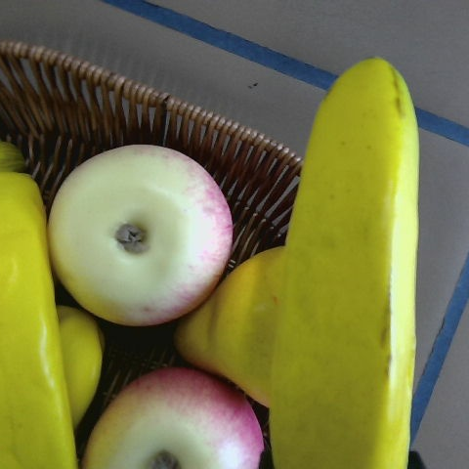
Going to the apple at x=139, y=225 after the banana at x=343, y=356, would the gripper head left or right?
left
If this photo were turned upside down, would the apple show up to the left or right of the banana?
right
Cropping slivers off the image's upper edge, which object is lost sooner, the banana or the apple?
the apple
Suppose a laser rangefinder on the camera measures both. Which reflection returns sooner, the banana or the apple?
the banana
